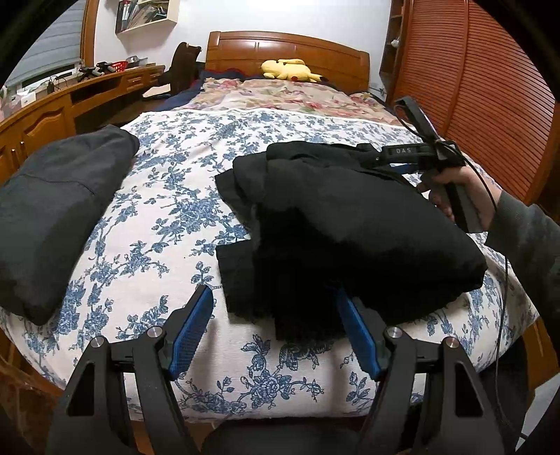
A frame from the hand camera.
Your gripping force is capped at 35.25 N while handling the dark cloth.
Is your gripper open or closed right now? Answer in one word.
Open

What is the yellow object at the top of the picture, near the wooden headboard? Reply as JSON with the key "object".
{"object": "plush toy"}

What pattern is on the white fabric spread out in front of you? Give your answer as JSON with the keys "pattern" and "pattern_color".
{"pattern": "floral", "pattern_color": "blue"}

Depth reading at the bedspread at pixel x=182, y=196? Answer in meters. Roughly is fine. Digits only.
0.26

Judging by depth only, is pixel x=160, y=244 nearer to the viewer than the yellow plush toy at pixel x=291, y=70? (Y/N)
Y

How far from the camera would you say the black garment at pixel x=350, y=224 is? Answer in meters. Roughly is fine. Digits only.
0.10

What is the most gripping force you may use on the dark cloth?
You may use at most 35.25 N of gripping force.

